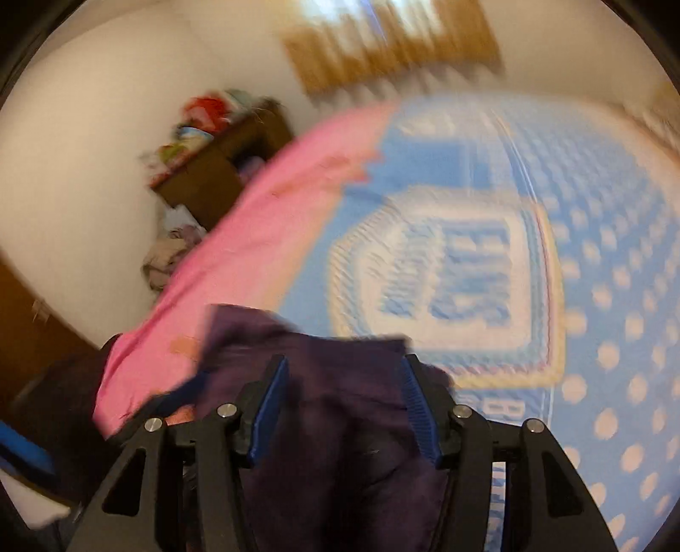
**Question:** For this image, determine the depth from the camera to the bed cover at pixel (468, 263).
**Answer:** 30.0 cm

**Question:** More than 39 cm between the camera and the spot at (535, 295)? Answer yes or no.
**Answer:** No

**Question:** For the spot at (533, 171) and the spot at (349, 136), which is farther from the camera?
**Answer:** The spot at (349, 136)

